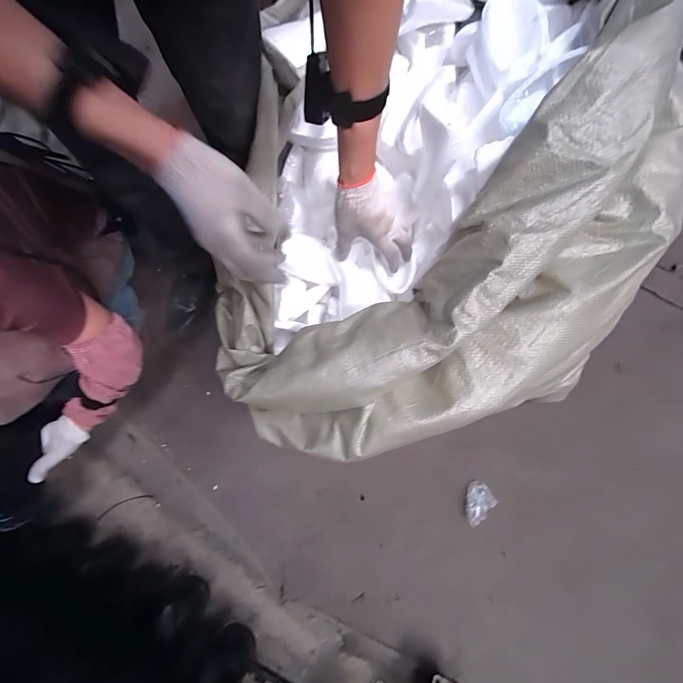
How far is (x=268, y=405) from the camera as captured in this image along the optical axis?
0.470 m

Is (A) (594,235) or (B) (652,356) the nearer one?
(A) (594,235)

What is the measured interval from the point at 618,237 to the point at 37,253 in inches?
32.50

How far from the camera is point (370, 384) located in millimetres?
434

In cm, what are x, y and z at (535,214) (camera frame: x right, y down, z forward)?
(24.1, -15.8, 41.1)

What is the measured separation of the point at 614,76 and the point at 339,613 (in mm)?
1069

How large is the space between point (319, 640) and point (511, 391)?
751mm

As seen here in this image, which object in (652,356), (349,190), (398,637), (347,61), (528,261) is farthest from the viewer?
(652,356)

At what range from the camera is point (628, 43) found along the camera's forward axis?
0.367 m

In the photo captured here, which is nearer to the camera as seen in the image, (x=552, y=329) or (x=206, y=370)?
(x=552, y=329)

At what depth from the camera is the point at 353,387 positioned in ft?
1.432

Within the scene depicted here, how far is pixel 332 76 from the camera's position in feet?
1.226

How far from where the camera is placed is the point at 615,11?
1.341 ft

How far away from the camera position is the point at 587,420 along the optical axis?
1010 millimetres

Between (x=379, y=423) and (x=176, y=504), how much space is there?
675mm

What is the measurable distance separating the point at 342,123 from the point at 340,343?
274 millimetres

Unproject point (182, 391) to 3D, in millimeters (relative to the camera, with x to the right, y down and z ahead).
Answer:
(-440, 138, 915)

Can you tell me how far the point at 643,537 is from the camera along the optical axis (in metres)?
0.897

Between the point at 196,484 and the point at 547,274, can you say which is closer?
the point at 547,274

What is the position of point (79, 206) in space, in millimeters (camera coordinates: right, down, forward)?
(-510, -263, 644)

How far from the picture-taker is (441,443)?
2.947 ft

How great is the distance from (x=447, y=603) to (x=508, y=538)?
0.212 meters

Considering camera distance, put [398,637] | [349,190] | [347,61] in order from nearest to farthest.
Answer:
1. [347,61]
2. [349,190]
3. [398,637]
